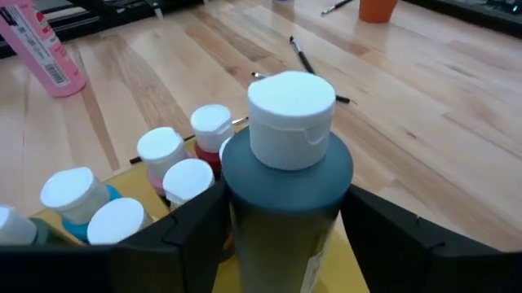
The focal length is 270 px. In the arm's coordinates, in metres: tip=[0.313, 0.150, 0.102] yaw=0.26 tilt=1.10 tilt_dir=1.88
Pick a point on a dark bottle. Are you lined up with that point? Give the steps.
Dark bottle: at (285, 187)
Going straight down, the gripper lands at: (287, 192)
Offset right in the image ≈ -0.001 m
Offset up in the image ≈ -0.011 m
Image right, in the arm's axes = (cos(yaw), sin(yaw)) = (cos(0.26), sin(0.26)) = (0.966, 0.257)
Image up, in the arm's axes = (-sin(yaw), cos(yaw)) = (-0.257, 0.966)
Move = offset right × image right + offset up × image up = -0.001 × (0.966, 0.257) + (-0.011) × (-0.257, 0.966) = (0.002, -0.011) m
New position = tip + move = (0.313, 0.150) + (0.002, -0.011) = (0.315, 0.139) m
Distance to move = √(0.002² + (-0.011)²) = 0.011 m
Lined up (within 0.02 m)? 0.011 < 0.02, so yes
